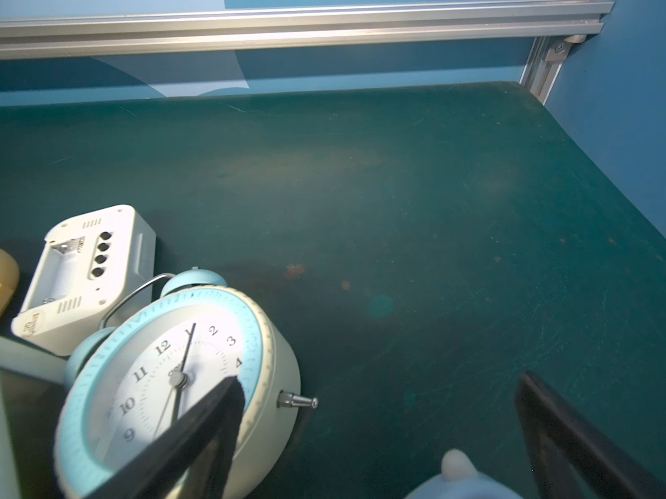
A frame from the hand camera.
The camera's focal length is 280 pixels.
Tell me whether the jaws would still fall short of the blue clock at pixel (166, 380) once pushed 2 inches along their axis. Answer in JSON. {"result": false}
Is the blue clock at pixel (166, 380) left or right of the robot hand? Answer in JSON. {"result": "left"}
